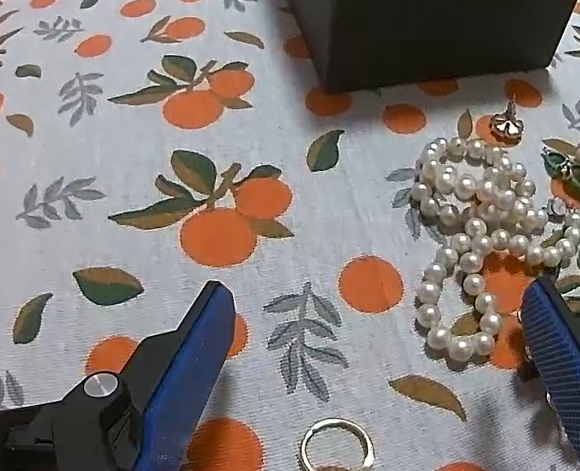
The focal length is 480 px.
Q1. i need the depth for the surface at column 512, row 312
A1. About 0.151 metres

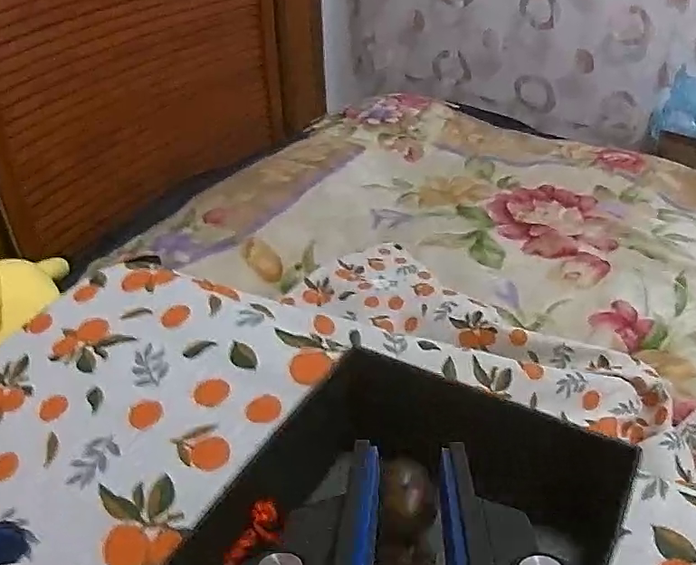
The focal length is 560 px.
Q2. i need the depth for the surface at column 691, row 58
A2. About 1.504 metres

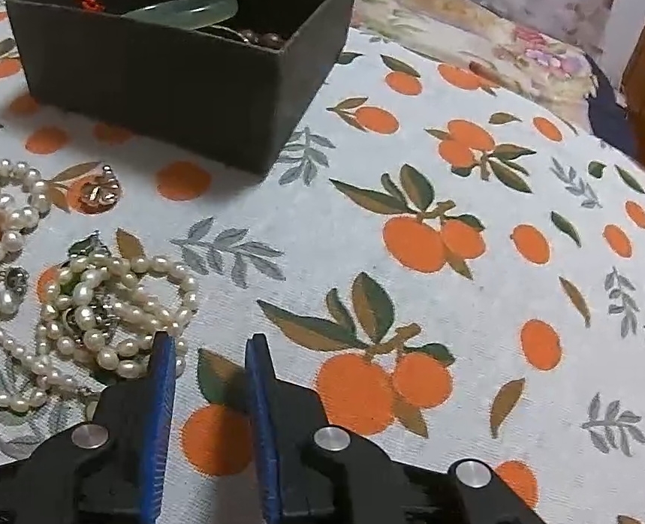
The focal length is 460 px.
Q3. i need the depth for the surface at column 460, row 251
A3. About 0.179 metres

